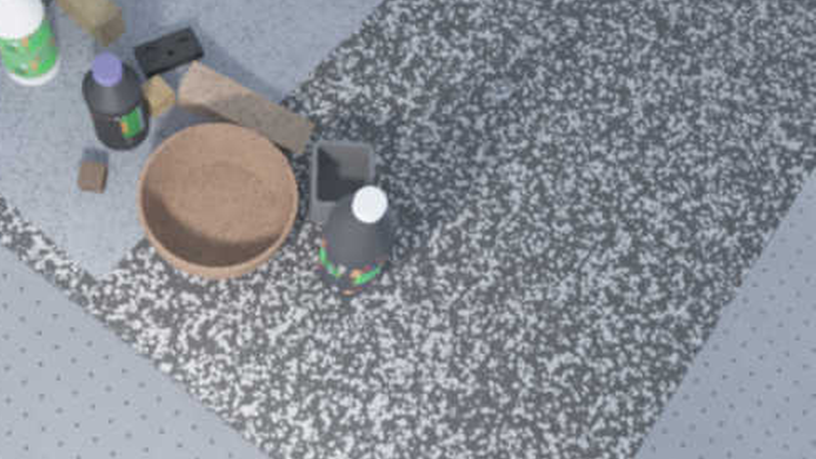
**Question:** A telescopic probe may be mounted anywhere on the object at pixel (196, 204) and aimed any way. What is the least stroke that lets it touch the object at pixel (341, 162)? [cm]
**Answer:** 1.7cm

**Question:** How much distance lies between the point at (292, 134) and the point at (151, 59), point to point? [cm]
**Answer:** 19.0cm

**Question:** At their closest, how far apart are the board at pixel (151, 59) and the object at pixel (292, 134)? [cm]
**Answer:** 2.1cm

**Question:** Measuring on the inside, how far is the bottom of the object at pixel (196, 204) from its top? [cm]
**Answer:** 6.3cm

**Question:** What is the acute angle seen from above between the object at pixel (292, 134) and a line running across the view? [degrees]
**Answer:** 19°

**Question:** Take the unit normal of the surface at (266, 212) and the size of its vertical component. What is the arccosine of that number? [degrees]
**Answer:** 0°

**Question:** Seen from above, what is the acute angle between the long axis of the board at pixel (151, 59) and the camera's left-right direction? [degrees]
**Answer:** 29°

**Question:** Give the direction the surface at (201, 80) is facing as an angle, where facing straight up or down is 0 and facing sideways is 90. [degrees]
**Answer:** 15°

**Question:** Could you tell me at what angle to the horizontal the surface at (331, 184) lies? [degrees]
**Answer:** 0°

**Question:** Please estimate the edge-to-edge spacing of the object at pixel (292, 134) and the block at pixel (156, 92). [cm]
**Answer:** 0.7cm

